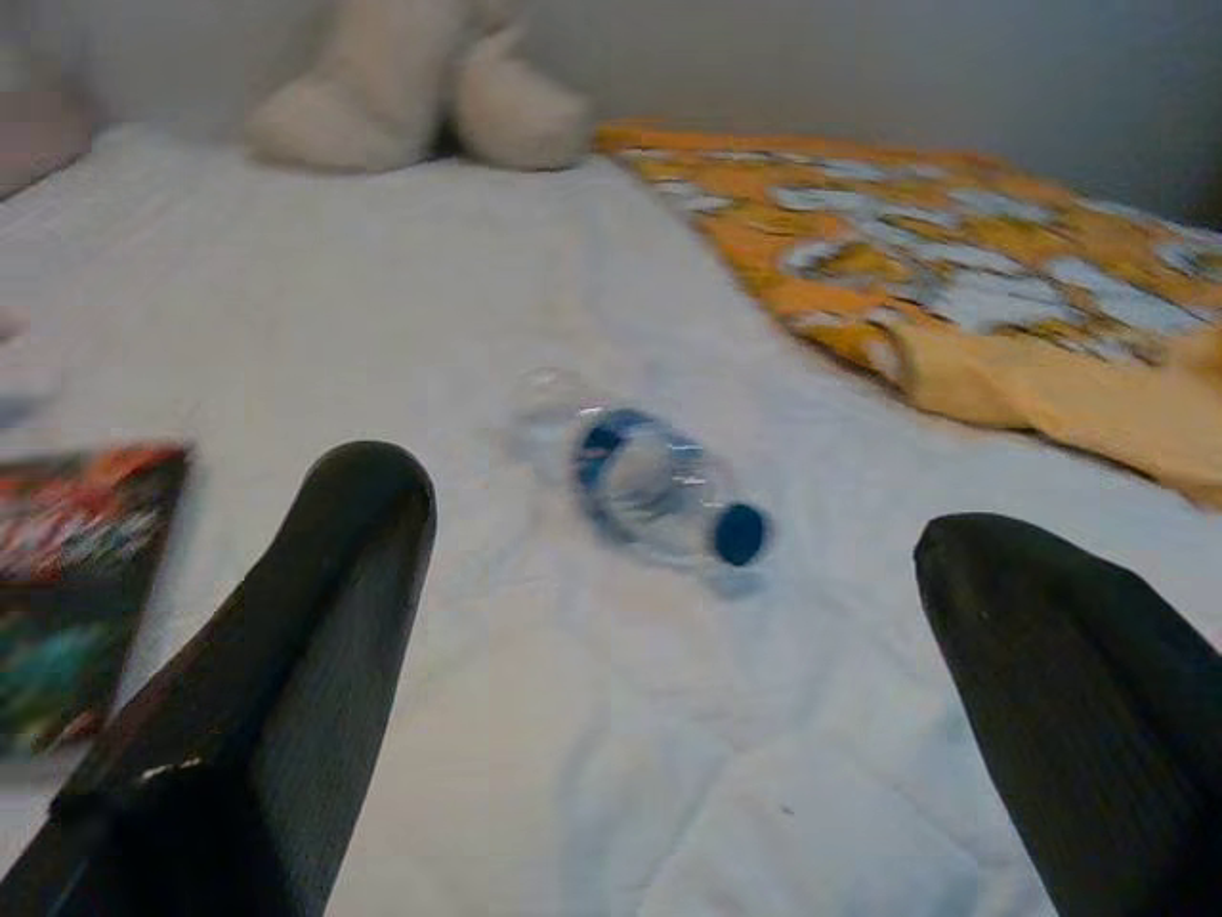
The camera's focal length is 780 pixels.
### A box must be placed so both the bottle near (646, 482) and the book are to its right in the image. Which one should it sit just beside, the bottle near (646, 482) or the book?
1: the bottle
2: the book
2

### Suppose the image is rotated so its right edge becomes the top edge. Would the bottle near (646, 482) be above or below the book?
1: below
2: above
2

